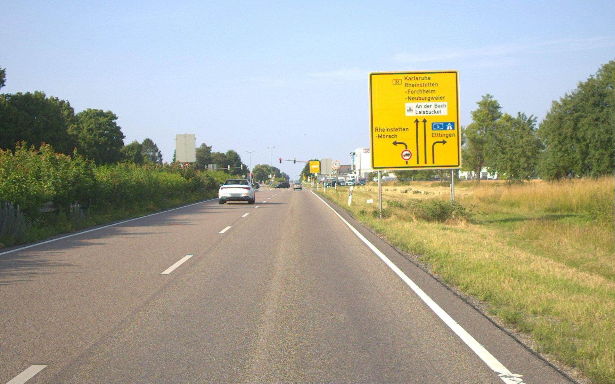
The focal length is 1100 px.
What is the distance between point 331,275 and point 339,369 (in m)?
7.80

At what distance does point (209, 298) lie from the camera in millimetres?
13533

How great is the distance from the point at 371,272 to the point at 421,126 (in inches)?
775

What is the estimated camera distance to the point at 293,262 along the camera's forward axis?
62.1ft

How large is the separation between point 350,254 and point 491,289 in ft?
21.6

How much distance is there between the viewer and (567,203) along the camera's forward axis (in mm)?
43896

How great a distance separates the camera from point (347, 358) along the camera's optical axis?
9110 millimetres

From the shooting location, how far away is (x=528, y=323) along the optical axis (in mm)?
11569

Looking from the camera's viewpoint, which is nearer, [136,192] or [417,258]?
[417,258]

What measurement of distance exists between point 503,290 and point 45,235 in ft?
42.8

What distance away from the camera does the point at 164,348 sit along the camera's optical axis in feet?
31.8

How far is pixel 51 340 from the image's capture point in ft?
33.1

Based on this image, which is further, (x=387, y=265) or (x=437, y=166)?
(x=437, y=166)

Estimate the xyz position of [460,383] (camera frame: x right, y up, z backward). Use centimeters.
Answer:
(114, -143, -809)

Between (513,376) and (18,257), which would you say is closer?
(513,376)

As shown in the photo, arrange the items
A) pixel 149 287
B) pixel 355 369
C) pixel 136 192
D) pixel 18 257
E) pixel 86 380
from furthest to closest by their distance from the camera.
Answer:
1. pixel 136 192
2. pixel 18 257
3. pixel 149 287
4. pixel 355 369
5. pixel 86 380

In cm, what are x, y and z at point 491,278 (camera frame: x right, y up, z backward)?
(283, -136, -1668)

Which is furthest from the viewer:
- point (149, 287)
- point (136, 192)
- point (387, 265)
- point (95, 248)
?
point (136, 192)

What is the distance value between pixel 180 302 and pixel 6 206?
12599 millimetres

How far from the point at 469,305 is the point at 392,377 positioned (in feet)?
15.6

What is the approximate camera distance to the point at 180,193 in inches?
2282

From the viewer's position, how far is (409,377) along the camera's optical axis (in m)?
8.32

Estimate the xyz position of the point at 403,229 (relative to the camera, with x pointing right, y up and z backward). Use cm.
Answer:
(264, -111, -2955)
